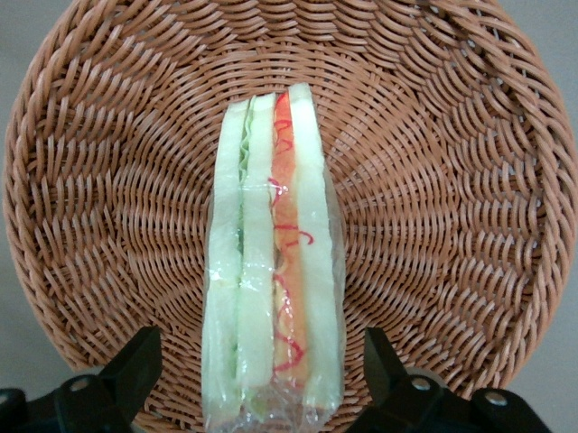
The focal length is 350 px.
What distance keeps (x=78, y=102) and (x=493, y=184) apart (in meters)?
0.22

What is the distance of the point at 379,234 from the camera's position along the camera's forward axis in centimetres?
21.5

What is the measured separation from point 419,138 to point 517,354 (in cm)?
12.6

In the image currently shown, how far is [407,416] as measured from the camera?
88 mm

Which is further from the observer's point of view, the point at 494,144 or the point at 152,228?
the point at 152,228

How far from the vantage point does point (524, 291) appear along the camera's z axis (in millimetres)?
178

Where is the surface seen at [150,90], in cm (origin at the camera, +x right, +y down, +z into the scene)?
(-8.3, -7.7, 20.4)

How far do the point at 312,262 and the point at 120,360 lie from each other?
7.4 cm

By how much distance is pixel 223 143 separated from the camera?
0.15m

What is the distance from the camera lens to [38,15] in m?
0.21

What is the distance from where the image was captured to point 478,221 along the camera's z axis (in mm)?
200

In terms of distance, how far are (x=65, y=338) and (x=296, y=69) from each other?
206mm

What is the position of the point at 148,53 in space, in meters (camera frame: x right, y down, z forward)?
(-0.076, -0.089, 0.186)

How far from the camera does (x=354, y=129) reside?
0.20 m

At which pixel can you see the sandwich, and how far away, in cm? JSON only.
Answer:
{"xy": [271, 270], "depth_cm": 12.6}

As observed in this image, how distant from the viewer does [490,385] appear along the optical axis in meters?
0.19

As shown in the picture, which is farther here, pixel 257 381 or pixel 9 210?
pixel 9 210

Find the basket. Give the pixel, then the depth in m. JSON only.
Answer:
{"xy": [433, 181], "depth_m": 0.204}

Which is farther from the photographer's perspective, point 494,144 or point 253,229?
point 494,144
